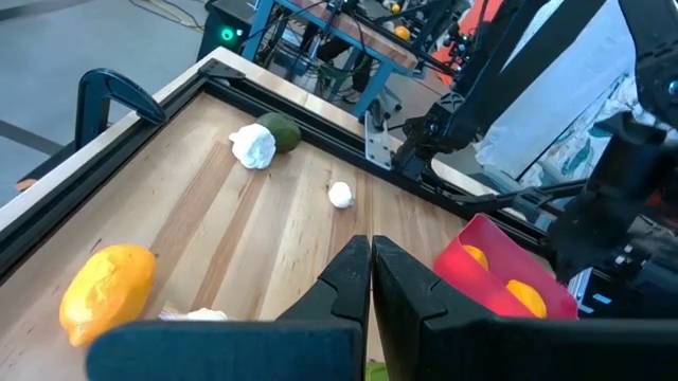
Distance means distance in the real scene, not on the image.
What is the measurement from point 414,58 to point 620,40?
7.693 ft

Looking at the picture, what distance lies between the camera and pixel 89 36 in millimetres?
1979

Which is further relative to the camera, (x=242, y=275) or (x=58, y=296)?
(x=242, y=275)

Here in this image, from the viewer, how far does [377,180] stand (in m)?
0.60

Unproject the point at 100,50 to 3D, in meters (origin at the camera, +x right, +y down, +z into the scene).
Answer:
(-1.367, -0.813, 1.924)

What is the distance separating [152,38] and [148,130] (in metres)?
2.36

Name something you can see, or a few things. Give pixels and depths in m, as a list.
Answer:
- black rail [315,129]: 0.576 m

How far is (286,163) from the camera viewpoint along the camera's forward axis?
1.654 ft

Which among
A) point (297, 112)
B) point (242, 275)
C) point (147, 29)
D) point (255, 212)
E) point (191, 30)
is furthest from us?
point (191, 30)

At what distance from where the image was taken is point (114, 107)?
418 mm

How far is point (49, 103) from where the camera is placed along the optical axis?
1494 mm

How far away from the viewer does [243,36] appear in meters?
1.88

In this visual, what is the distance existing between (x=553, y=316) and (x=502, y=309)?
107 millimetres

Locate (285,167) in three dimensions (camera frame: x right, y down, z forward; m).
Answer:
(-0.080, -0.037, 0.495)

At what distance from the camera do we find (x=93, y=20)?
2.11 meters

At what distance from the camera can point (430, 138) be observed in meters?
0.55

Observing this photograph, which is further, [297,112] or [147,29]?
[147,29]

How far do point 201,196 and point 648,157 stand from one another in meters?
0.46
